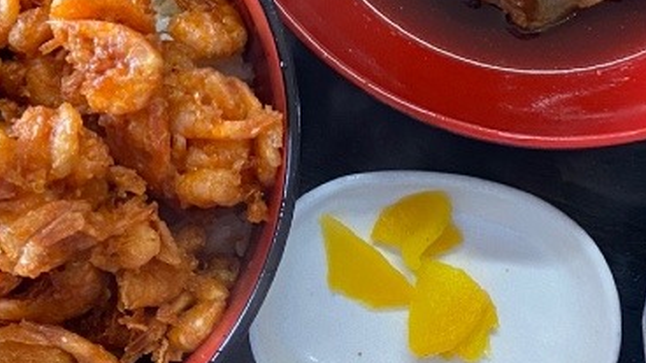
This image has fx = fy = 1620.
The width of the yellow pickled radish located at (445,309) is one inch.
